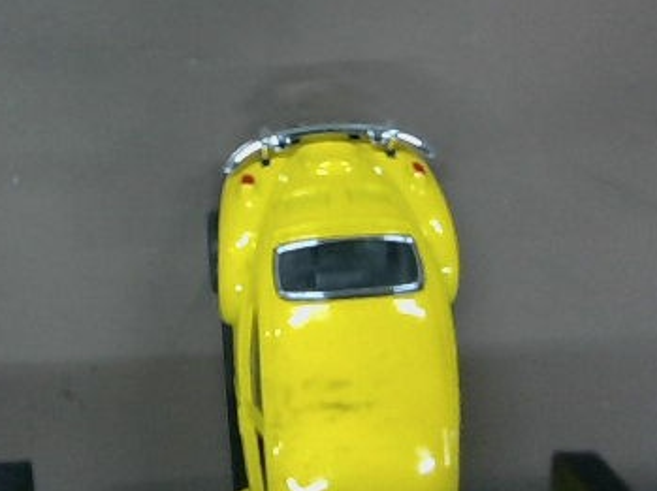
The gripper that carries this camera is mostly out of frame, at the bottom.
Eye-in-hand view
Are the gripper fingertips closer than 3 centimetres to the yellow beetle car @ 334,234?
no
